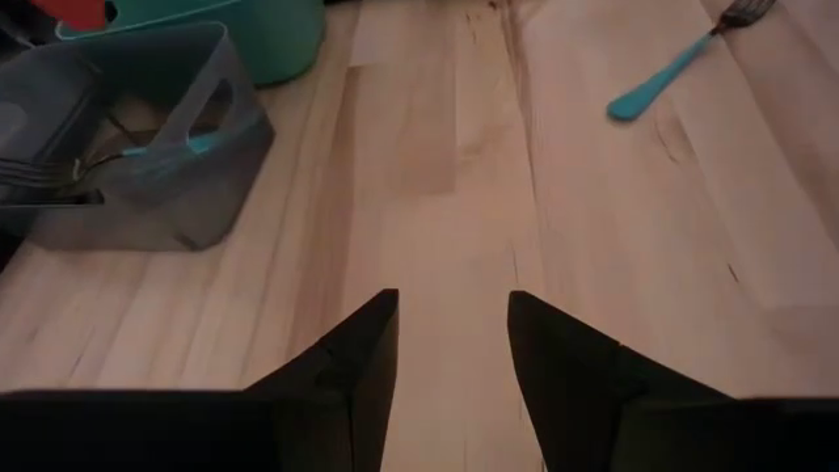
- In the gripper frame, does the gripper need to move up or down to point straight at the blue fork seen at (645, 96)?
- Shift up.
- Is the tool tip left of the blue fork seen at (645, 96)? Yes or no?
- yes
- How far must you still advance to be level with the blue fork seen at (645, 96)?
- 19.3 cm in the pointing direction.
